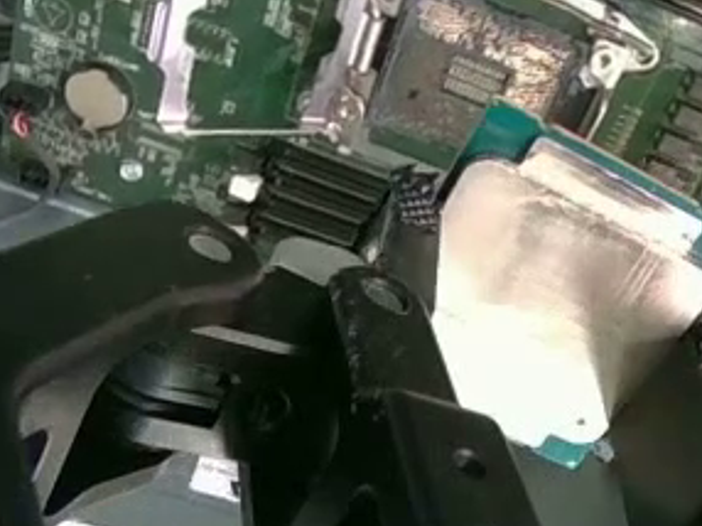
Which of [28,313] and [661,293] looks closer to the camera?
[28,313]

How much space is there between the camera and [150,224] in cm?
10.8

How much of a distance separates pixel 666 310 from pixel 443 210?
0.036 meters

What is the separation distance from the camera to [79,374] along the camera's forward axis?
87 millimetres

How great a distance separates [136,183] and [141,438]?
0.846 feet

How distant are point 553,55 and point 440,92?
1.49 inches

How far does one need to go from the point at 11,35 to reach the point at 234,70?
0.255 ft

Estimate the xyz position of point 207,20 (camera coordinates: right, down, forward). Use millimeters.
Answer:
(-44, -76, 324)

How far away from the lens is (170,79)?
28.3cm

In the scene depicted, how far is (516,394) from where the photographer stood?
0.141 meters

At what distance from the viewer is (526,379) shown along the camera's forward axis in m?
0.141

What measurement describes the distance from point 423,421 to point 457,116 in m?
0.244

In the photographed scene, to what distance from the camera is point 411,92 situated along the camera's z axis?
0.320 meters

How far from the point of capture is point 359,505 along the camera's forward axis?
88 millimetres

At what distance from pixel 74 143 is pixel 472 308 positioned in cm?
24.3

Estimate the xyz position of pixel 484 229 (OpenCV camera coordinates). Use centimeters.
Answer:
(1.9, -0.5, 13.8)

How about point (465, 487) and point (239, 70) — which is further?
point (239, 70)

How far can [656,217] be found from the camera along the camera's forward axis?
139 millimetres

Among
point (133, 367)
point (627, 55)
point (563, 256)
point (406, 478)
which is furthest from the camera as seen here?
point (627, 55)

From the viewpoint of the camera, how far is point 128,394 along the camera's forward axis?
0.350ft

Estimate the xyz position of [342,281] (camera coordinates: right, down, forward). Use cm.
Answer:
(-0.1, 0.2, 11.6)

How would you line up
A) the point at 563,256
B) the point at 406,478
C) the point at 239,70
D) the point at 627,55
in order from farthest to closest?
the point at 239,70, the point at 627,55, the point at 563,256, the point at 406,478

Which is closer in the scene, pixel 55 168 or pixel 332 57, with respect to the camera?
pixel 332 57
